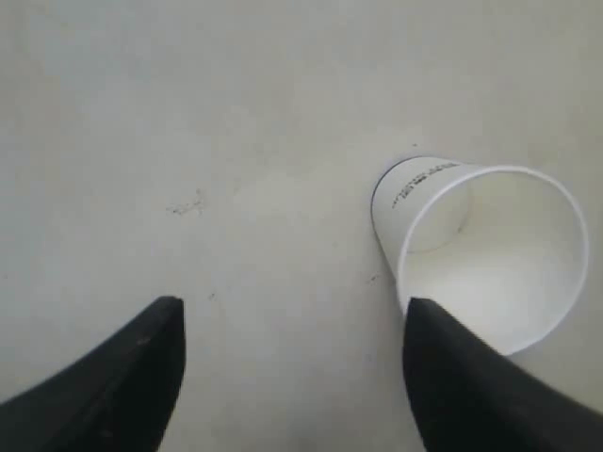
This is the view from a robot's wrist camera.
[request] how far the paper cup @ <480, 255> from point <571, 121>
In inches, please.
[reply] As the crow flies, the paper cup @ <480, 255> to point <571, 121> is 3.5 inches.
[request] Looking at this photo, what's the depth of the paper cup @ <480, 255>? In inches, please.
[reply] The distance between the lens and the paper cup @ <480, 255> is 8.7 inches.
[request] Where along the depth axis is point <487, 228>, counting from the camera? In inches, please.
[reply] Point <487, 228> is at a depth of 8.8 inches.
